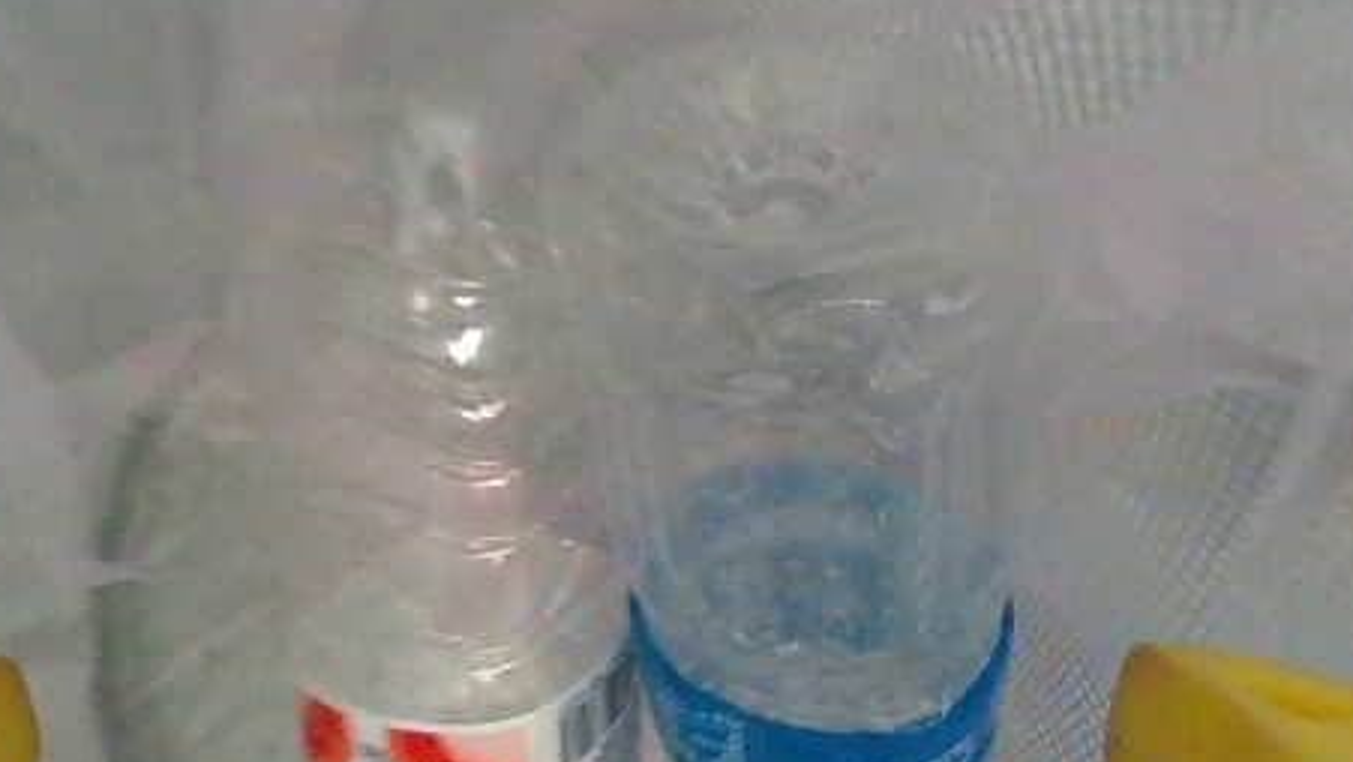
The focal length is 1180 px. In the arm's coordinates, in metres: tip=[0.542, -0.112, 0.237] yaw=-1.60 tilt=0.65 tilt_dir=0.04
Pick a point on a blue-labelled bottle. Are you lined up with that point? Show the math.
Blue-labelled bottle: pixel (784, 235)
Where the gripper would land if lowered straight down: (600, 597)
Offset right in the image ≈ 0.047 m
Offset up in the image ≈ 0.087 m
Image right, in the arm's axes = (cos(yaw), sin(yaw)) = (cos(-1.60), sin(-1.60)) = (-0.029, -1.000)
Image up, in the arm's axes = (-sin(yaw), cos(yaw)) = (1.000, -0.029)
Move = offset right × image right + offset up × image up = 0.047 × (-0.029, -1.000) + 0.087 × (1.000, -0.029) = (0.086, -0.050) m
New position = tip + move = (0.542, -0.112) + (0.086, -0.050) = (0.628, -0.162) m
Length of the move = √(0.086² + (-0.050)²) = 0.099 m
Lined up (within 0.02 m)? 0.099 ≥ 0.02, so no
